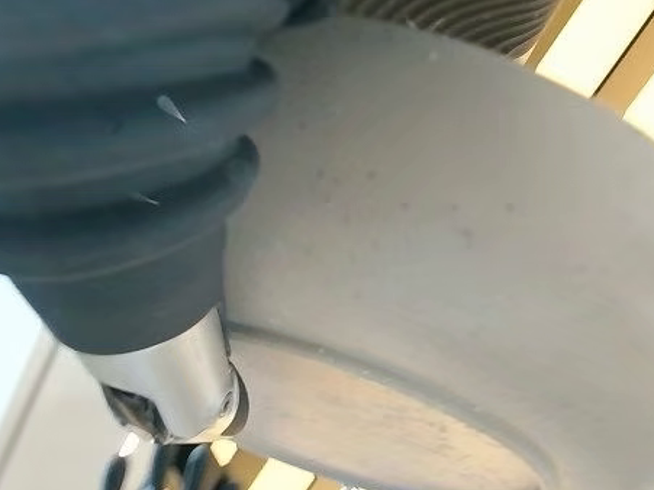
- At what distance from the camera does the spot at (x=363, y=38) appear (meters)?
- About 0.115 m
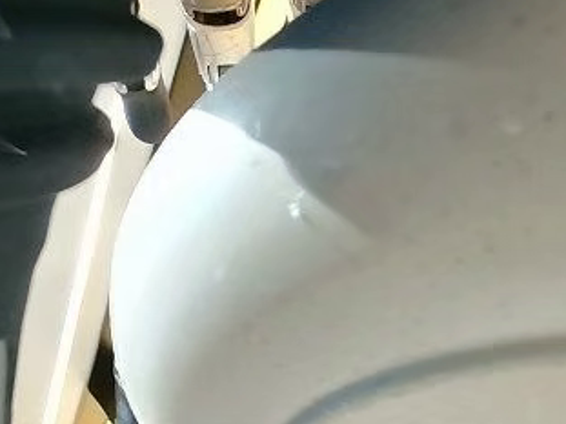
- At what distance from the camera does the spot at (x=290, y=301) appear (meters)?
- About 0.078 m
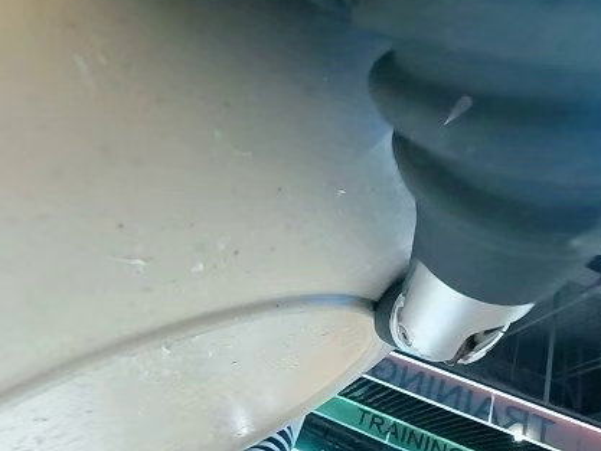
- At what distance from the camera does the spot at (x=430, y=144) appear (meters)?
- About 0.078 m
